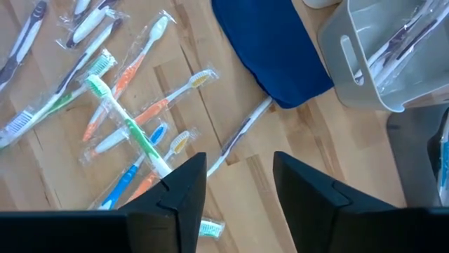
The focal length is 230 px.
Operator question: is the blue-and-white toothbrush at (30, 30) to the gripper's left in this view? (yes/no)
Yes.
Operator question: is the blue-accented toothbrush at (156, 137) to the gripper's left in this view? (yes/no)
Yes.
remaining end effector advance to the blue-and-white toothbrush at (30, 30)? Use millimeters. Leave out the unit.
206
If I want the jaws centered on the blue-and-white toothbrush at (30, 30) vertically in the wrist view, how far up or down do I go? Use millimeters. Leave out the unit. Positive means down.
-66
How much more forward travel do the fingers need to be level with the blue-accented toothbrush at (156, 137)? Use millimeters. Leave out the unit.
166
